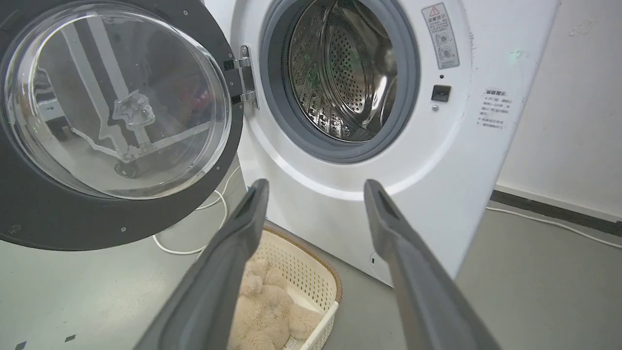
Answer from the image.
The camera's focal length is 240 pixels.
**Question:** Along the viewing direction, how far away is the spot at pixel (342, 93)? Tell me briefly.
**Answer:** It's 81.3 cm away.

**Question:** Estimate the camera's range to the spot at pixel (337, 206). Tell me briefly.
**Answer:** 54.6 cm or so.

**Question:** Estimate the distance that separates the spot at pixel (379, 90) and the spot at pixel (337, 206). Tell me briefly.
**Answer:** My estimate is 42.7 cm.

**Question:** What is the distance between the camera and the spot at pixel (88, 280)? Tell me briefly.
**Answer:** The camera is 67.2 cm from the spot at pixel (88, 280).

